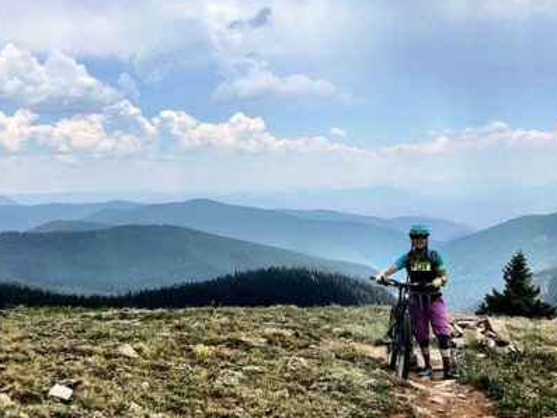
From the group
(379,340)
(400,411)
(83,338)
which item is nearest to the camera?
(400,411)

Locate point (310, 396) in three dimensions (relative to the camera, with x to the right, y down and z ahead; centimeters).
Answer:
(85, 538, 1652)

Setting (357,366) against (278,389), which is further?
(357,366)

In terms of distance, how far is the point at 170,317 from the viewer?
2674 cm

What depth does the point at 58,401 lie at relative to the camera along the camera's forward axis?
1317 centimetres

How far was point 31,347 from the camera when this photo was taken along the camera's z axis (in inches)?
708

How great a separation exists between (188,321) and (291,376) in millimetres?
8236

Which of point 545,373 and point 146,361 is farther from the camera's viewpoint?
point 545,373

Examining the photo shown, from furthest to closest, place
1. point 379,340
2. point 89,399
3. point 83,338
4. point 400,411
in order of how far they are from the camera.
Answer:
1. point 379,340
2. point 83,338
3. point 400,411
4. point 89,399

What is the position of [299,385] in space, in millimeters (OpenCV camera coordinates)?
(568, 5381, 17526)

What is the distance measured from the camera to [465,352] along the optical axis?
23.4m

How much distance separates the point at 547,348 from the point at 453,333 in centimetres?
378

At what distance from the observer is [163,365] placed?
17.6m

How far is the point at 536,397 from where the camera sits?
1828cm

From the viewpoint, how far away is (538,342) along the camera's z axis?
2611cm

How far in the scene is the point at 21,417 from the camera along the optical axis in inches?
461

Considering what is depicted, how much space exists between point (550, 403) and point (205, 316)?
48.6ft

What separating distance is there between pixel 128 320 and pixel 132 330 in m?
3.11

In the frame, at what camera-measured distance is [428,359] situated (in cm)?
1974

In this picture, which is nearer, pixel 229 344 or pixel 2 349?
pixel 2 349

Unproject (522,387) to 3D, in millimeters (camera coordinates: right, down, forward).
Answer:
(7817, 5852, 19411)

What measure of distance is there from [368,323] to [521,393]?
1114 cm

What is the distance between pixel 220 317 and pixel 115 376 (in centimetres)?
1099
